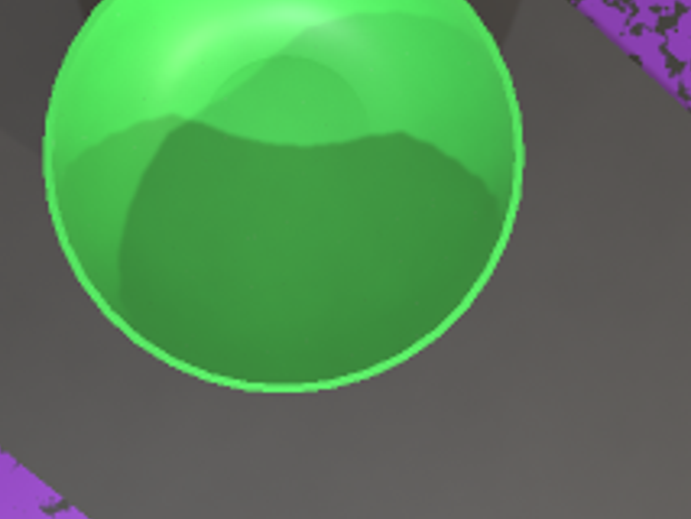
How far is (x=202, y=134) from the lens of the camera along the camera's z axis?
1.516ft

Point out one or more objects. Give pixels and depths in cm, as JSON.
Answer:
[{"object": "bowl", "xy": [283, 154], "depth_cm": 46.5}]

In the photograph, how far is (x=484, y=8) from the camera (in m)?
0.460

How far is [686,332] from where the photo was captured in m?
0.494

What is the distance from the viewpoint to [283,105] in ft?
1.512

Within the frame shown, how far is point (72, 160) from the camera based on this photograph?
425 millimetres

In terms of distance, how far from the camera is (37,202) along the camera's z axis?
1.538 feet
